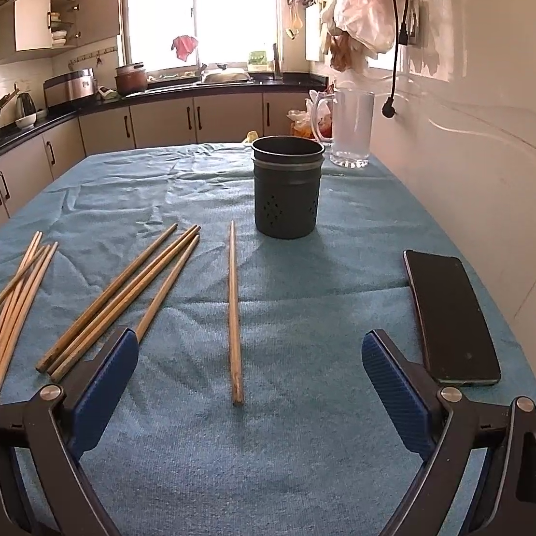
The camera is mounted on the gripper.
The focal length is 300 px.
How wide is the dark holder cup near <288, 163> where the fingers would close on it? 7.0 cm
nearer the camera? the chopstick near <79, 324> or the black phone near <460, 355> the black phone
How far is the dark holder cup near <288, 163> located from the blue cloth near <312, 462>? 25.5 cm
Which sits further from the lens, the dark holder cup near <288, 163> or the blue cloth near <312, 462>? the dark holder cup
